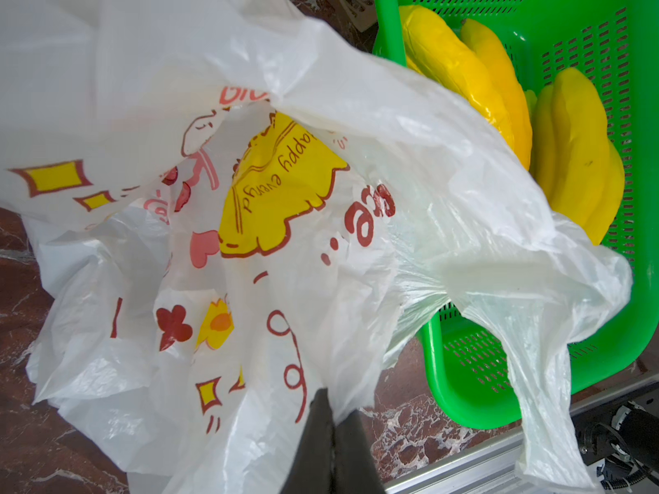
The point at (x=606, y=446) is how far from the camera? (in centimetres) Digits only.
39.8
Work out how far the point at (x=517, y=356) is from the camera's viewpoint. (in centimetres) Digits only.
12.6
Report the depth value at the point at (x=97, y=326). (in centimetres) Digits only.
20.6
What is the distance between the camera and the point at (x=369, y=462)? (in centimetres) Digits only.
6.4
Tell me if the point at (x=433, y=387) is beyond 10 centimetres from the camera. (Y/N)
Y
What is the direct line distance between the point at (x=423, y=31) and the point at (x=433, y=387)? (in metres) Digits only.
0.259
